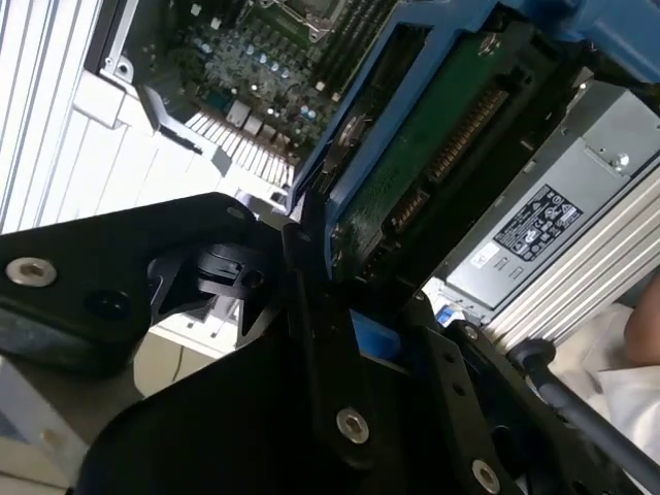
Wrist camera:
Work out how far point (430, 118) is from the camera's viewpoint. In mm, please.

about 109 millimeters

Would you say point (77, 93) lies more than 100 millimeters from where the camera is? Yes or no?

yes

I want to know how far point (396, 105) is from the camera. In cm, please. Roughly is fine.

about 12 centimeters

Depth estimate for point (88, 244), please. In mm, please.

about 78 millimeters

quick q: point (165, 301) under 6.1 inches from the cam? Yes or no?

yes

